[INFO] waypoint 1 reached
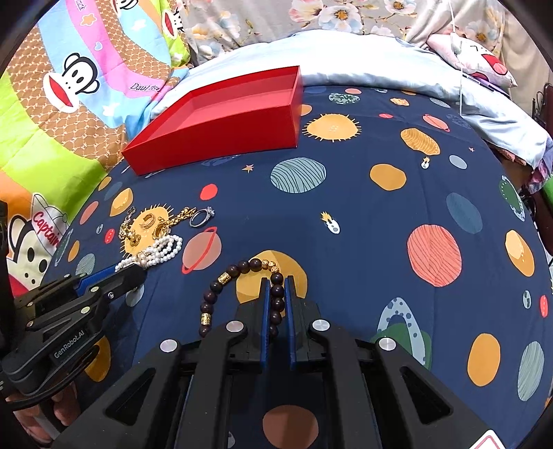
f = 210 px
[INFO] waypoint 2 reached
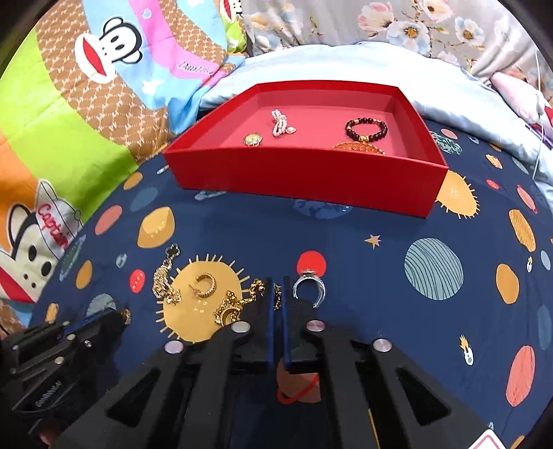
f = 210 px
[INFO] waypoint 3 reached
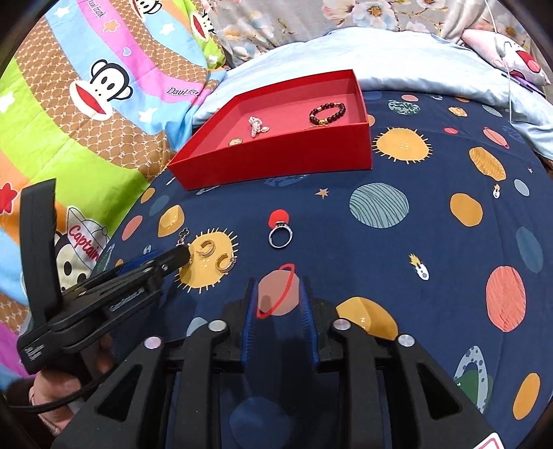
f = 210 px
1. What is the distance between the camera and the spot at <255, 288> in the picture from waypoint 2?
I'd say 13.3 centimetres.
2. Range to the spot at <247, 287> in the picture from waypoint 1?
Somewhere near 13.3 centimetres.
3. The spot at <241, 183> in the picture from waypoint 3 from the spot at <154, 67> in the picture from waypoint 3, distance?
Best guess: 65.1 centimetres.
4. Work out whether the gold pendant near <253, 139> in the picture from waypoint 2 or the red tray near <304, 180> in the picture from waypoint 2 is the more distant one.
The gold pendant is more distant.
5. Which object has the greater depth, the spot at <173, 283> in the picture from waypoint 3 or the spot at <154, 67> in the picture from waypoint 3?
That's the spot at <154, 67> in the picture from waypoint 3.
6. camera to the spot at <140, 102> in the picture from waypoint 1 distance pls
Looks like 40.6 centimetres.
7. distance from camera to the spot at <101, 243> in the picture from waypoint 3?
Its depth is about 30.0 centimetres.
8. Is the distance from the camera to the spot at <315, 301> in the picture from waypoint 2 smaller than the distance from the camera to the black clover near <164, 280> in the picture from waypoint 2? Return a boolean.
true
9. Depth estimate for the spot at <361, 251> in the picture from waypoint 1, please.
13.1 centimetres from the camera.
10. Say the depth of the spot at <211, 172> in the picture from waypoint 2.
Around 17.8 centimetres.
